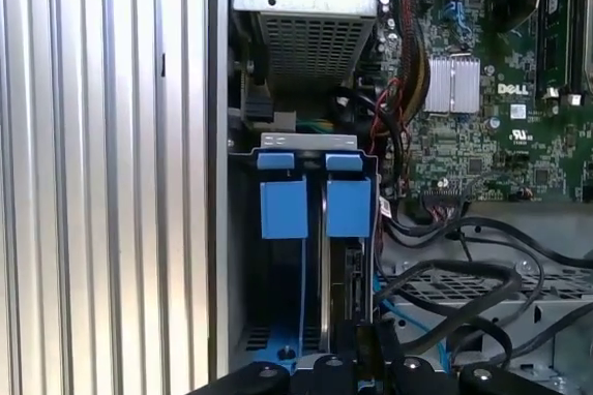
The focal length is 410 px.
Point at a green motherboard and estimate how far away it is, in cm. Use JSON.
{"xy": [537, 146], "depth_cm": 33.6}
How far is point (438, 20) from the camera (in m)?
0.323
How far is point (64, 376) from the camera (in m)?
0.330
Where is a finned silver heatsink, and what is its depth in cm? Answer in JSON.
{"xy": [454, 84], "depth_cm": 32.0}
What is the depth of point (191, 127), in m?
0.336
